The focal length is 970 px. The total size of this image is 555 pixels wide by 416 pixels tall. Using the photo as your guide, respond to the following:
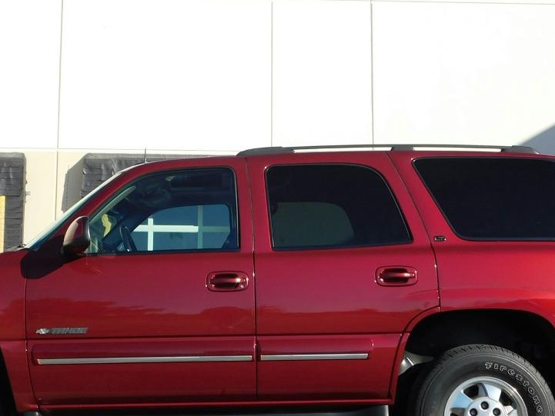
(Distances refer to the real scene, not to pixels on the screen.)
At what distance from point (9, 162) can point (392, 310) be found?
325 inches

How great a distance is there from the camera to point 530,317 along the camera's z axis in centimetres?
564

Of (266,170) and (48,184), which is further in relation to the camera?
(48,184)

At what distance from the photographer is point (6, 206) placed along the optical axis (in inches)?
492

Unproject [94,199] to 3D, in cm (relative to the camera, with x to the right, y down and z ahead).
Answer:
(-109, -5, 569)

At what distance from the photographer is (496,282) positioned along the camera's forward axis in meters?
5.49

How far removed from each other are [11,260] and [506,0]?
10167mm

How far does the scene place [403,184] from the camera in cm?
578

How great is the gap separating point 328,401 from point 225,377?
608 millimetres

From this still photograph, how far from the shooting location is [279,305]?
5.41m

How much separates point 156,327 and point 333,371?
3.34ft

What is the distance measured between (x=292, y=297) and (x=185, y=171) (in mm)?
1038

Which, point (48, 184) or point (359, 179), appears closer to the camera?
point (359, 179)

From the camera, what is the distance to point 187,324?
17.7 feet

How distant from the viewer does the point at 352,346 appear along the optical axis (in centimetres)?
544

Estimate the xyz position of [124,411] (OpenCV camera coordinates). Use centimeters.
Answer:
(-87, 116, 549)

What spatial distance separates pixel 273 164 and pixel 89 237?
122 cm

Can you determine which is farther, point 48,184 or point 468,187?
point 48,184

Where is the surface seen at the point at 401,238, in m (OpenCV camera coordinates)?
(0.71, 0.18, 5.62)

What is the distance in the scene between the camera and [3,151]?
42.3 feet

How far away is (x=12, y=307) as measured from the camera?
538cm
